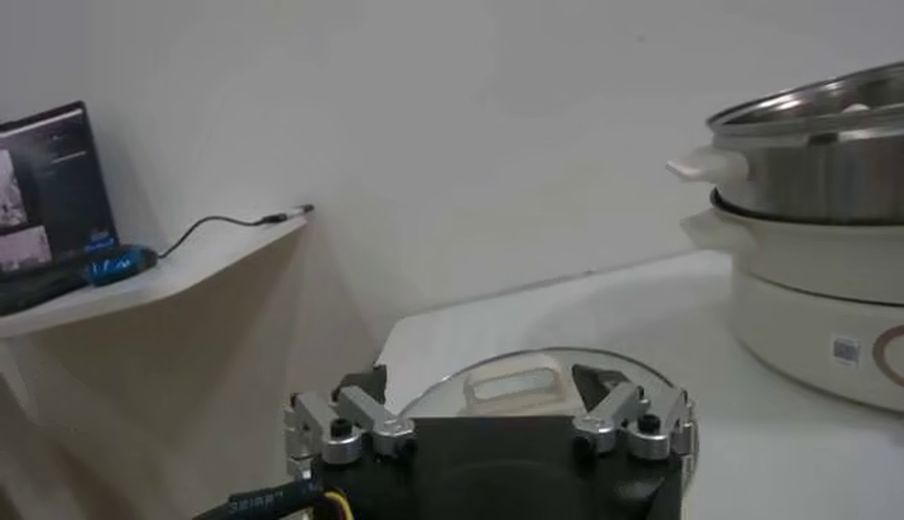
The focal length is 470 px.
What is the direct line distance between the lid at [801, 103] and the pale handle at [711, 164]?
19.6 cm
Nearer to camera: the lid at [801, 103], or the pale handle at [711, 164]?
the pale handle
Along whichever side is longest, how long is the pale handle at [711, 164]?
6.1 cm
